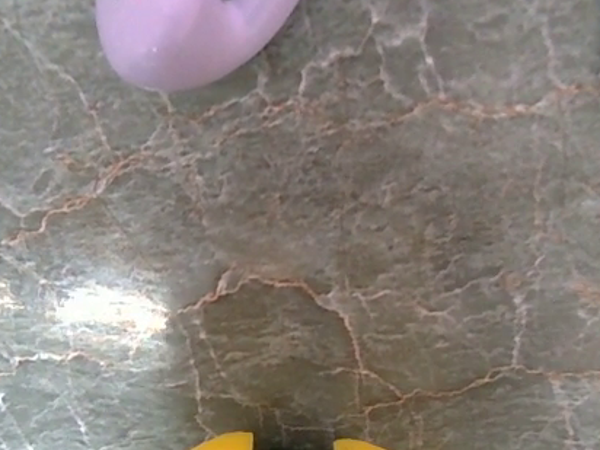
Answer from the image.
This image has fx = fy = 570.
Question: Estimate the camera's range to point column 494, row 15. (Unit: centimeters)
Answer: Around 6.9 centimeters.

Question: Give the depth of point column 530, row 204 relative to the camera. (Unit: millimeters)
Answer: Around 76 millimeters.

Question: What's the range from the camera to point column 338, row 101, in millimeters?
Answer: Around 73 millimeters.

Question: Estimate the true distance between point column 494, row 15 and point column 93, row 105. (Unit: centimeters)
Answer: Around 5.2 centimeters.

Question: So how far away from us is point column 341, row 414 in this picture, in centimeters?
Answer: Around 8.9 centimeters.

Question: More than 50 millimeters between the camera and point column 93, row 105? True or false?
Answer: True.

